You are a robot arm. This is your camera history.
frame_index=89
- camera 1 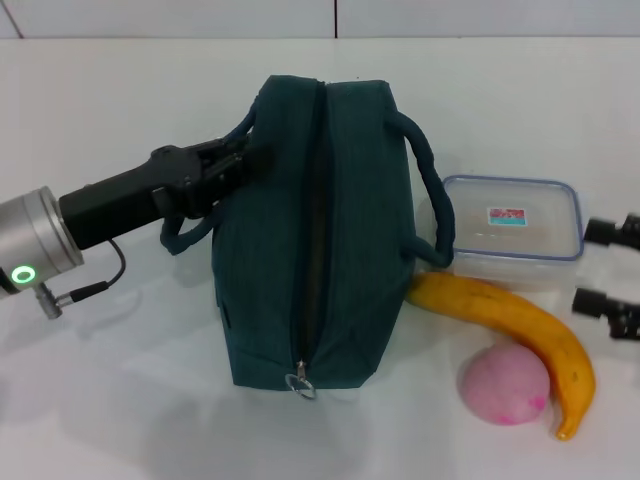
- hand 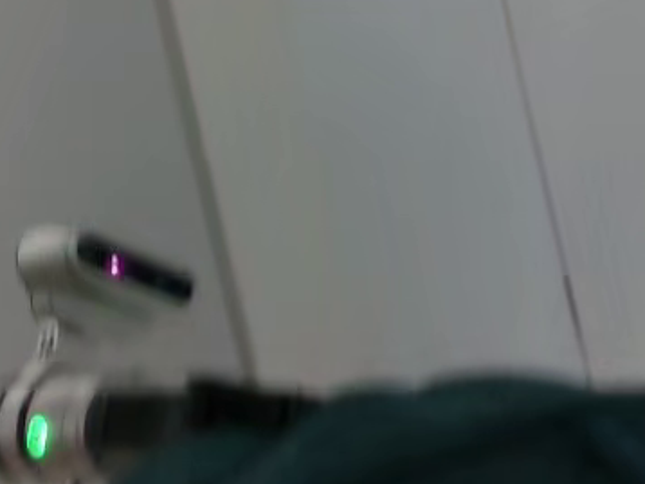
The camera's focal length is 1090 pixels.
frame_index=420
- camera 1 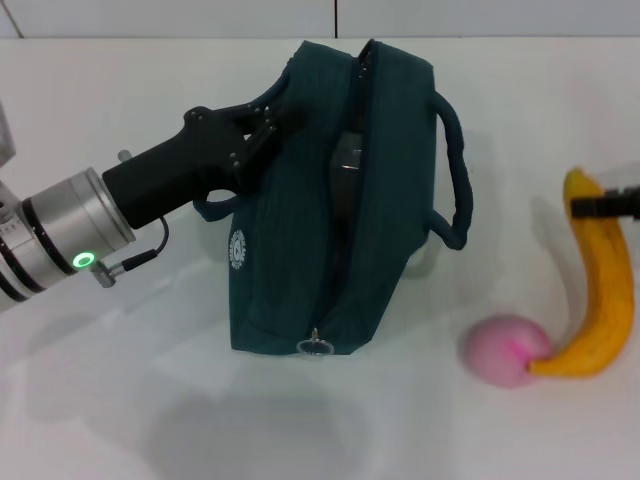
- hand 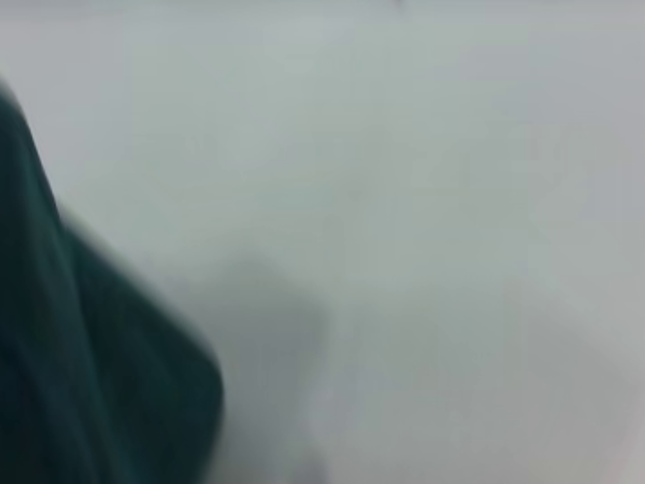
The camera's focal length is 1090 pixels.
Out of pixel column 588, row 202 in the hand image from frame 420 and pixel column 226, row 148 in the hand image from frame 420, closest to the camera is pixel column 588, row 202 in the hand image from frame 420.
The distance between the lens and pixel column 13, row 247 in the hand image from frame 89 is 1.46m.
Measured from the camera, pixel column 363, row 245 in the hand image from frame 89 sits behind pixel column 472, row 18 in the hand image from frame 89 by 0.26m.
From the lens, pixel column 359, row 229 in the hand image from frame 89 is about 1.11m away.
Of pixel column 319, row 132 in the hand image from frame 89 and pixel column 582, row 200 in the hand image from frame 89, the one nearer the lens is pixel column 582, row 200 in the hand image from frame 89.
